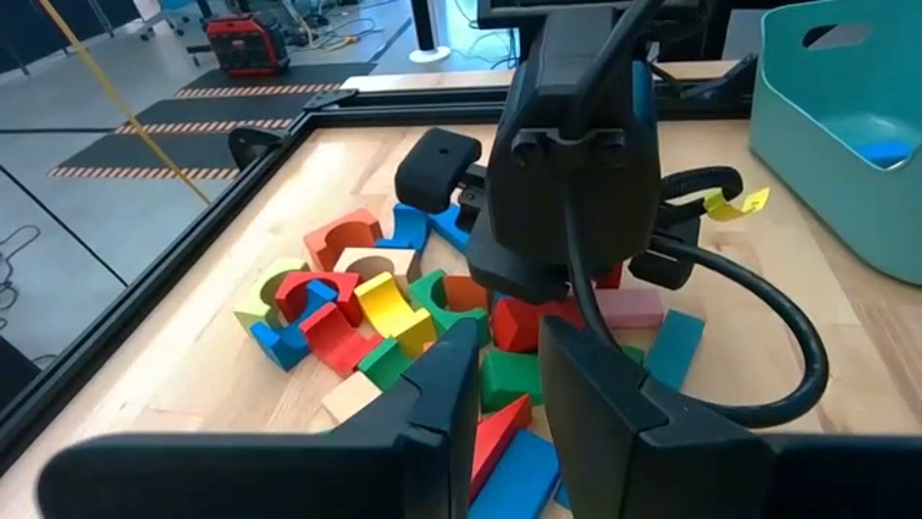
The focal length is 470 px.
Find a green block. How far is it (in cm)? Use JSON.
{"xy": [385, 362], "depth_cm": 29.7}
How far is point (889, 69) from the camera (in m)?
0.445
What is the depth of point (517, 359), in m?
0.295
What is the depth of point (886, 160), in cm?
41.9
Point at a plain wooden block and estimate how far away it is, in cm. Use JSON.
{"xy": [356, 389], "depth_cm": 27.8}
